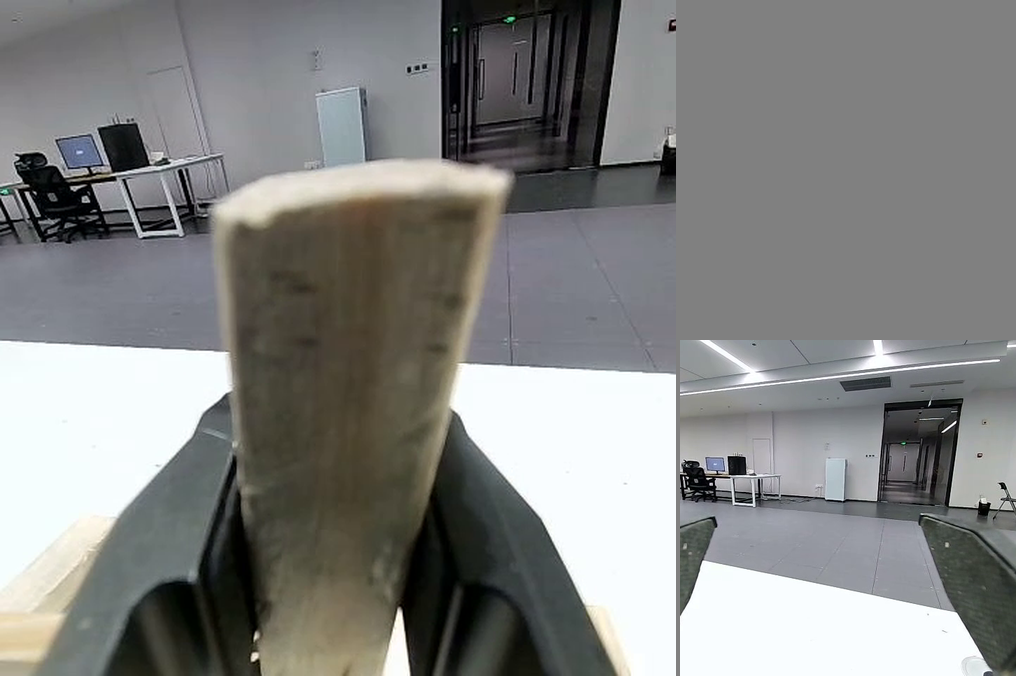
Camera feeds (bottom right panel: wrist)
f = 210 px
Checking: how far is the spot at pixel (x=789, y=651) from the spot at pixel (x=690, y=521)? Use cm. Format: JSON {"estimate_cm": 31.9}
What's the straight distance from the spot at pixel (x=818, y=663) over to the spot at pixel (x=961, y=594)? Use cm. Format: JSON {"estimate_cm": 30.9}
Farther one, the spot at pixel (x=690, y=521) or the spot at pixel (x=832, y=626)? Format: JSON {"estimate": "spot at pixel (x=832, y=626)"}
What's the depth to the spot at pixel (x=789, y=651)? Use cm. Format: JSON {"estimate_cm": 31.5}
